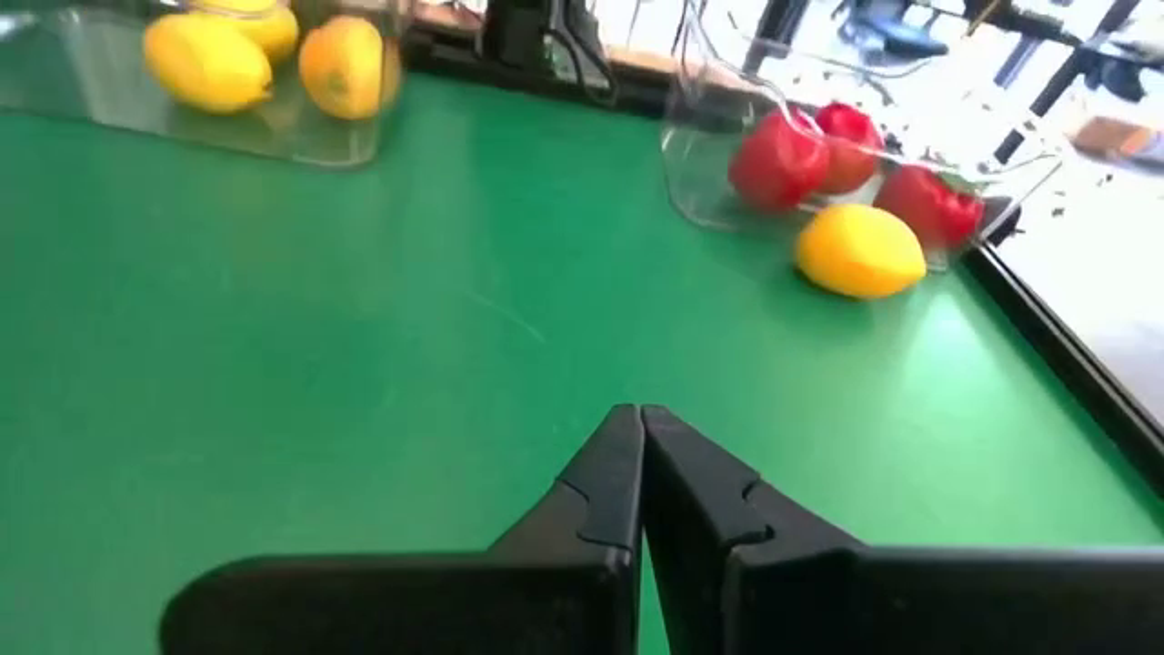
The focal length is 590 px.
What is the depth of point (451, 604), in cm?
3.4
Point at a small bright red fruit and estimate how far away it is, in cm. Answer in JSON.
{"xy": [777, 171], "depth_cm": 38.9}
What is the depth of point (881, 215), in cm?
36.6
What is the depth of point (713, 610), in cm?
6.3
